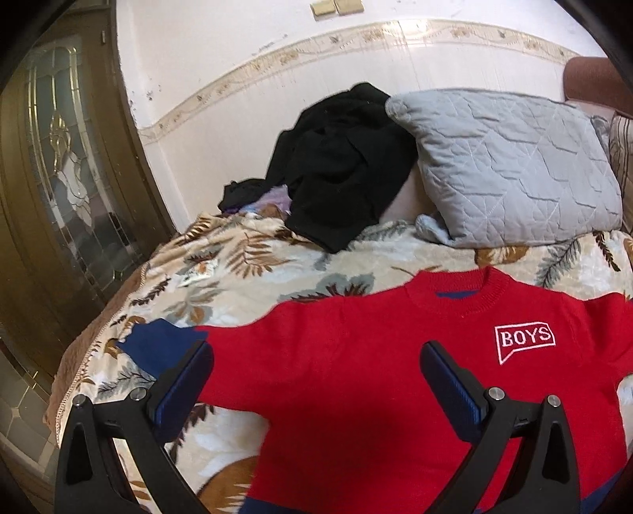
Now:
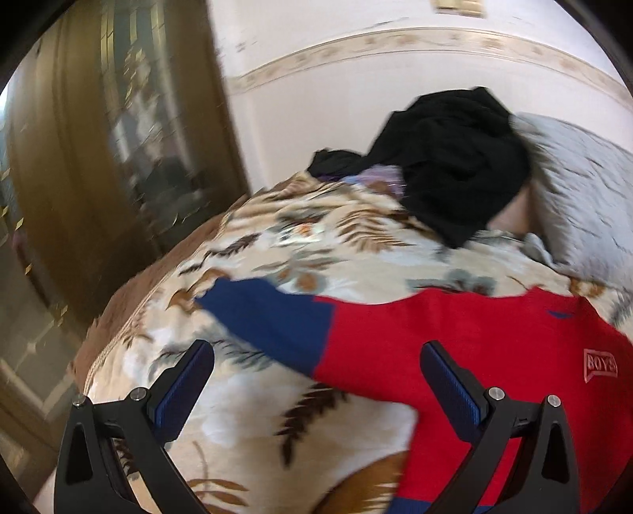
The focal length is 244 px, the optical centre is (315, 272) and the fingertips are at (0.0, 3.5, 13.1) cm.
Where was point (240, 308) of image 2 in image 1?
[147, 347]
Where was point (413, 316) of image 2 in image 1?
[269, 331]
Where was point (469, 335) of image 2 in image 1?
[322, 341]
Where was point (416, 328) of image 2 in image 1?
[271, 343]
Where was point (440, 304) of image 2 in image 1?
[291, 315]
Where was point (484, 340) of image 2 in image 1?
[340, 343]
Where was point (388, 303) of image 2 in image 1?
[251, 322]
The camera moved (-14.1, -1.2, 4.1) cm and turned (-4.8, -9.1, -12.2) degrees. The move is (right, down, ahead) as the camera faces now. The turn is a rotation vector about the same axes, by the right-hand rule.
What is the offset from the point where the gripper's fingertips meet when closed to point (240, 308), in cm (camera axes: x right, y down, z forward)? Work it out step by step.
Match in image 1: (147, 347)
Lens distortion: too large to triangulate
Depth ~ 33.6 cm
Right of the camera ~ -10.8 cm
Down from the camera ~ 5.3 cm
From the fingertips = (right, down, depth) - fingertips = (-10.8, 5.3, 33.6) - (0.0, 3.5, 13.1) = (-10.8, 1.8, 20.5) cm
Between the fingers? no
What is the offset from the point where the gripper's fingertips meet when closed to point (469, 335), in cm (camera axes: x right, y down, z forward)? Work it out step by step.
Match in image 1: (322, 341)
Lens distortion: too large to triangulate
Depth ~ 23.8 cm
Right of the camera ~ 18.1 cm
Down from the camera ~ 7.4 cm
From the fingertips = (right, down, depth) - fingertips = (18.1, 7.4, 23.8) - (0.0, 3.5, 13.1) = (18.1, 3.9, 10.7) cm
Between the fingers? no
